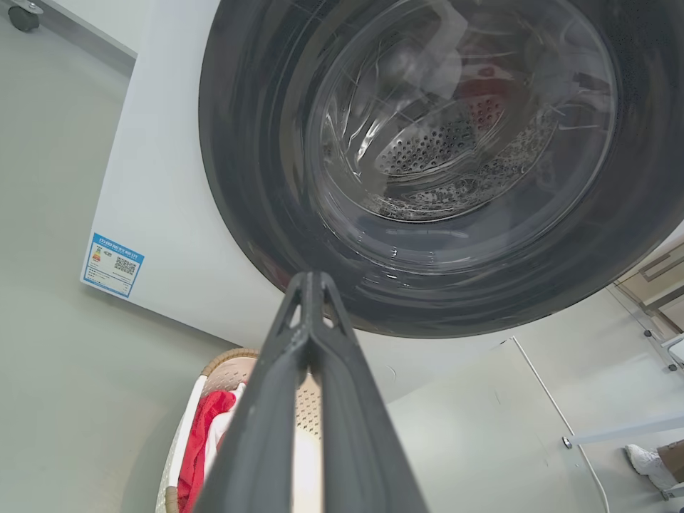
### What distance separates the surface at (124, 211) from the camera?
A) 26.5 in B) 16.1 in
B) 16.1 in

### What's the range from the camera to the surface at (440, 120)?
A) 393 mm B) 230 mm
A) 393 mm

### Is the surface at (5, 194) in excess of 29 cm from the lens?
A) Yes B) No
A) Yes

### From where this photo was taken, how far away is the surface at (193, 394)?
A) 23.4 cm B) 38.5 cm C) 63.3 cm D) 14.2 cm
B) 38.5 cm

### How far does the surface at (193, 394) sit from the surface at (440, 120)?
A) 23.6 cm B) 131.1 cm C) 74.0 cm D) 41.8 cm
D) 41.8 cm

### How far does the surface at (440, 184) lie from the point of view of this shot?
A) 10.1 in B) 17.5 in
B) 17.5 in

